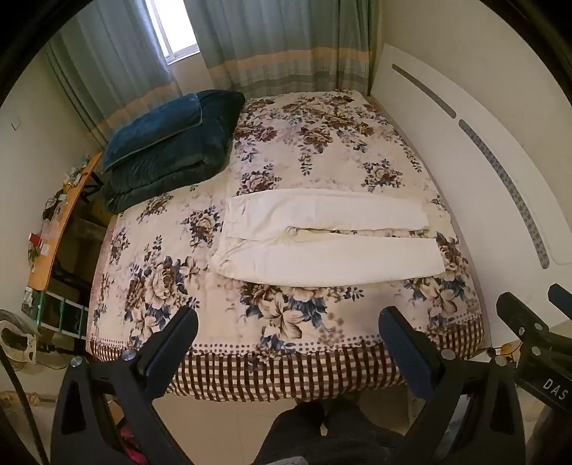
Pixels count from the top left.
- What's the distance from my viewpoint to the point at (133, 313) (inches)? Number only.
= 27.8
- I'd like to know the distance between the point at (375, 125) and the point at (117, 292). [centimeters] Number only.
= 161.0
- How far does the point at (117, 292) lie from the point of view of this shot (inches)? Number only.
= 30.1
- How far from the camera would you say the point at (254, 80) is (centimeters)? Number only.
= 132.4
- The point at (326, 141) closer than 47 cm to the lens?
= no
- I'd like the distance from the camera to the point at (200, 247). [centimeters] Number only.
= 82.6
